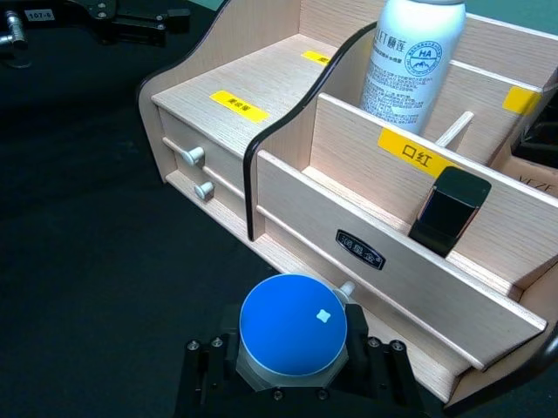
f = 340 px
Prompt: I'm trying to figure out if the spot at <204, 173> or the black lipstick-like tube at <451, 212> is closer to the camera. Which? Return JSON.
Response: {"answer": "black lipstick-like tube at <451, 212>"}

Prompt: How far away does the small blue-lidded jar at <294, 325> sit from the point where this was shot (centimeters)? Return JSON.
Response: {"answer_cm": 16}

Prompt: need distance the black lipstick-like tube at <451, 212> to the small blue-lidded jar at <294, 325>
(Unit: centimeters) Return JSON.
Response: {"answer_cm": 9}

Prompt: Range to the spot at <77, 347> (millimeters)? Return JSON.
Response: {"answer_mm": 212}

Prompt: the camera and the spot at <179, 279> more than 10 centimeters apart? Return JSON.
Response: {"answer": true}

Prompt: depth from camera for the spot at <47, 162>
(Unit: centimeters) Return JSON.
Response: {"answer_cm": 33}

